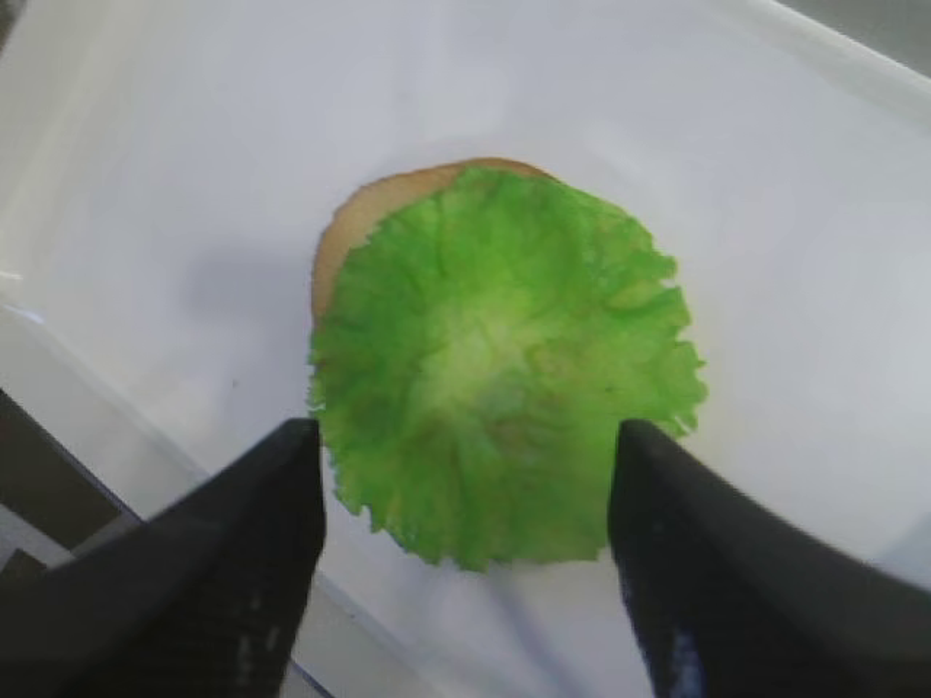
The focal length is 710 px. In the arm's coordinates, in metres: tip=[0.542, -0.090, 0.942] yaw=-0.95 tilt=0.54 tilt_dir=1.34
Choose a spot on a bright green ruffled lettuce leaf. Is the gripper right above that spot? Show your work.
Bright green ruffled lettuce leaf: at (505, 320)
Spot straight below the gripper: (576, 419)
Gap right in the image ≈ -0.020 m
Gap up in the image ≈ 0.028 m
Image right, in the arm's axes = (cos(yaw), sin(yaw)) = (cos(-0.95), sin(-0.95)) = (0.582, -0.813)
Image up, in the arm's axes = (-sin(yaw), cos(yaw)) = (0.813, 0.582)
Move = gap right · image right + gap up · image up = -0.020 · (0.582, -0.813) + 0.028 · (0.813, 0.582) = (0.011, 0.033) m
Goal = tip + move = (0.542, -0.090) + (0.011, 0.033) = (0.553, -0.057) m
Length of the move = √(0.011² + 0.033²) = 0.035 m
Lined up (within 0.02 m)? 0.035 ≥ 0.02, so no
